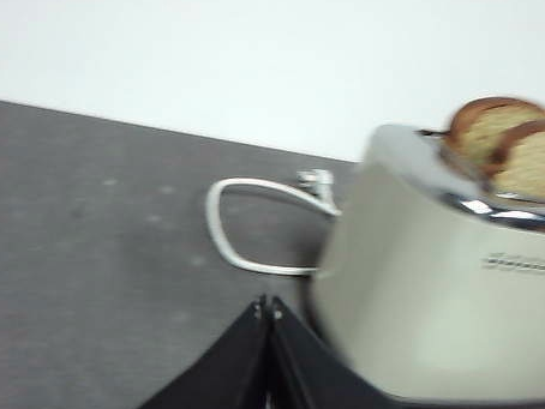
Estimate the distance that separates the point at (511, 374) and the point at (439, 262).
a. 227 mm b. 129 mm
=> b. 129 mm
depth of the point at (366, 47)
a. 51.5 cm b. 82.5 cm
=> b. 82.5 cm
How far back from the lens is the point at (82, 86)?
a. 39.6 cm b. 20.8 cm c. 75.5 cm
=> c. 75.5 cm
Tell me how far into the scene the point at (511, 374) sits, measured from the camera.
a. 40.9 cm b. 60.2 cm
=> a. 40.9 cm
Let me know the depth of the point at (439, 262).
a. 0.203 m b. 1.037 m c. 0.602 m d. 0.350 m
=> d. 0.350 m
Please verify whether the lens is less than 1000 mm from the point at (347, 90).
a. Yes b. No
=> a. Yes
